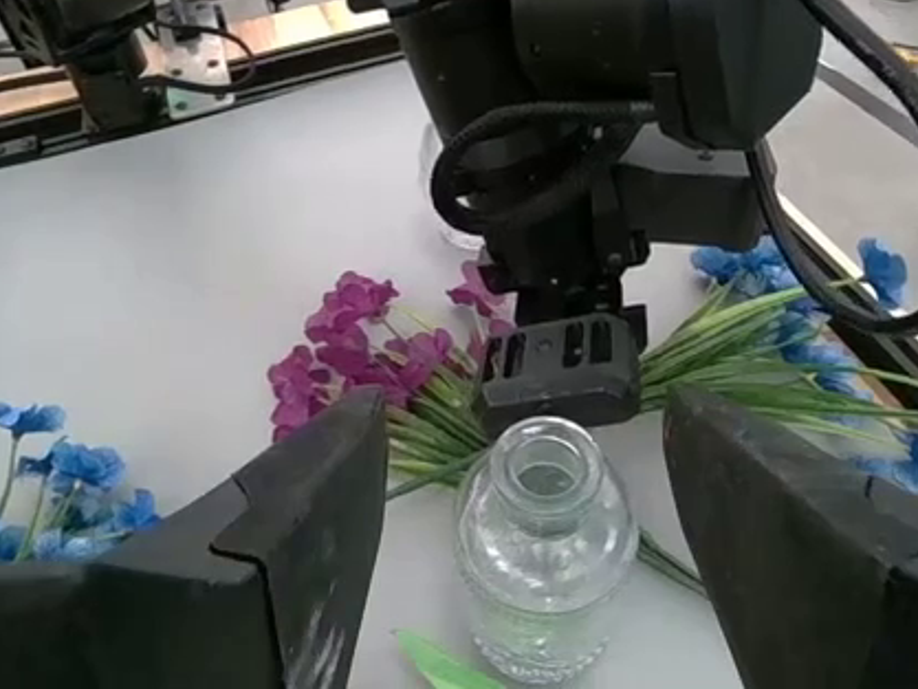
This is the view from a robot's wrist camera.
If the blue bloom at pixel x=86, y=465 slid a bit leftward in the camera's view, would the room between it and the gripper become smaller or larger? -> larger
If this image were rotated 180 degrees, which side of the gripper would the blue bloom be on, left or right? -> right
